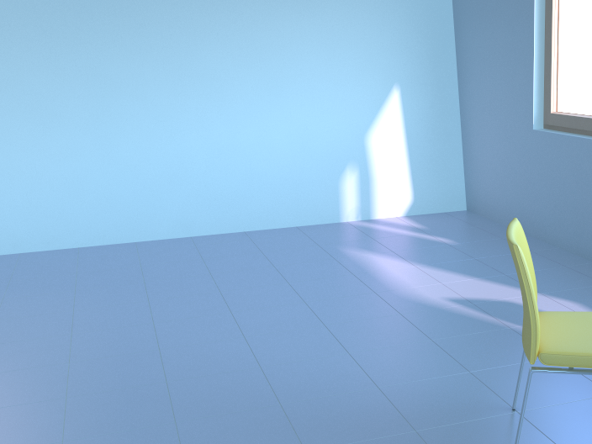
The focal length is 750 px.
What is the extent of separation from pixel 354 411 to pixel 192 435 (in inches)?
22.8

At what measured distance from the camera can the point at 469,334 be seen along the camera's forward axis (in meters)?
3.37

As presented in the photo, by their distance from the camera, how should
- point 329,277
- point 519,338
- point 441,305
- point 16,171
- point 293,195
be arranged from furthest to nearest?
point 293,195 → point 16,171 → point 329,277 → point 441,305 → point 519,338

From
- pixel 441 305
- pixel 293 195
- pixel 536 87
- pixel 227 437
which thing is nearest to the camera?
pixel 227 437

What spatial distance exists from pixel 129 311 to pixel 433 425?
1875 millimetres

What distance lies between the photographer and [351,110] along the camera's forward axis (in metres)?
5.49

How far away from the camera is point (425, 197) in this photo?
5.69 m

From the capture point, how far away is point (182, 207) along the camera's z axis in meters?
5.33

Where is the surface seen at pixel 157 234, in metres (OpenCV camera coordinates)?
(-0.99, 0.09, 5.33)

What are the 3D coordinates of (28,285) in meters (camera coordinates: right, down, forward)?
(-1.58, 0.37, 4.42)

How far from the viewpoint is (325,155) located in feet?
17.9

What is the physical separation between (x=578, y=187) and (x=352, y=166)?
1706 millimetres

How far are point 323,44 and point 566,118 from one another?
72.0 inches

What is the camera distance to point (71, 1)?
4.95 meters

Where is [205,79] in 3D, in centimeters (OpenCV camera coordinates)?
(-64, -100, 521)

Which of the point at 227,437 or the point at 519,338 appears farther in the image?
the point at 519,338

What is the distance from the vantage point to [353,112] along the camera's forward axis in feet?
18.0

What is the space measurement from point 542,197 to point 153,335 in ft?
8.67

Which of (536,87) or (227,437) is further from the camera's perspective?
(536,87)

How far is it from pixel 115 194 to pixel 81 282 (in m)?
0.95

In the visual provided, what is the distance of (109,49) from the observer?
5036mm

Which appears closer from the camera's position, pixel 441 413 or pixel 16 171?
pixel 441 413

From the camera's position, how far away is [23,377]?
124 inches
